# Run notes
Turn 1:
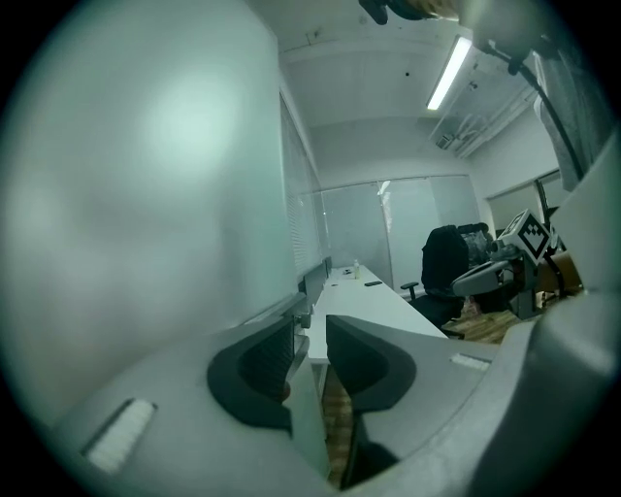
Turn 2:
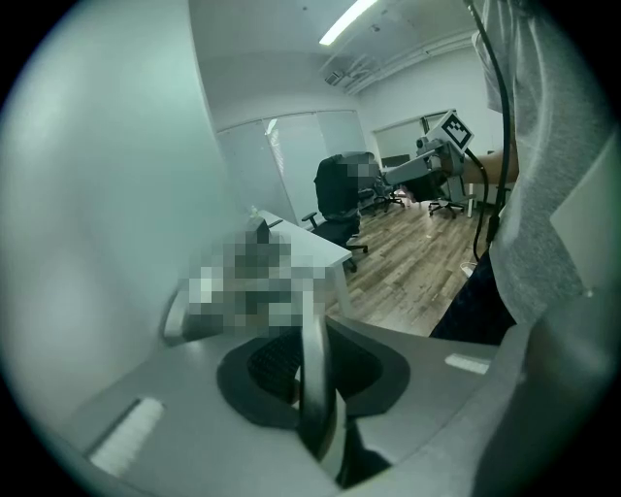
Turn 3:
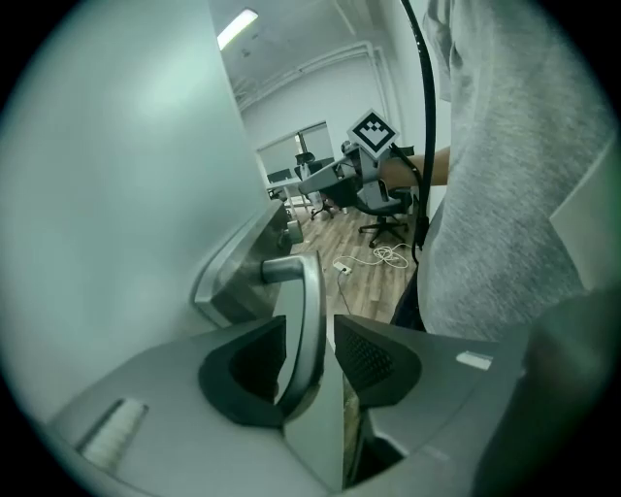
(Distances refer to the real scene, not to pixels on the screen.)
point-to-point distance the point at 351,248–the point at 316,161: 1.408 metres
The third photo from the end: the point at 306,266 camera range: 0.976 metres
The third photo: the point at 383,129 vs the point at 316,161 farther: the point at 316,161
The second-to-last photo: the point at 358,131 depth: 2.812 metres
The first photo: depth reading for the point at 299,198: 1.055 metres
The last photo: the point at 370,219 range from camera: 2.110 metres
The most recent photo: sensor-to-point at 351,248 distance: 1.678 metres
